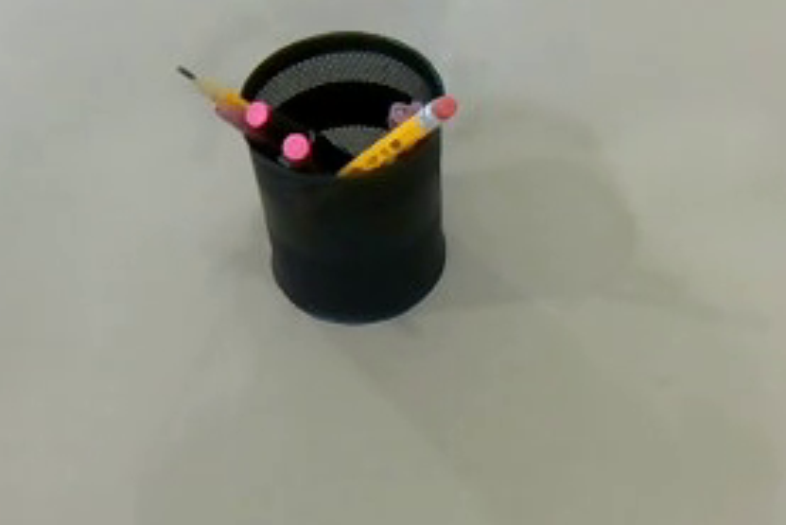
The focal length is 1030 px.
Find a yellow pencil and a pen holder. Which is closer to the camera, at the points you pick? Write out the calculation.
Yellow pencil: pixel (438, 112), depth ≈ 37.4 cm
Pen holder: pixel (358, 239), depth ≈ 41.6 cm
Depths: 37.4 < 41.6
Answer: yellow pencil
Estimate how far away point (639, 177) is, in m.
0.483
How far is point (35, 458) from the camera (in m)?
0.454
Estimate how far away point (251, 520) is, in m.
0.426
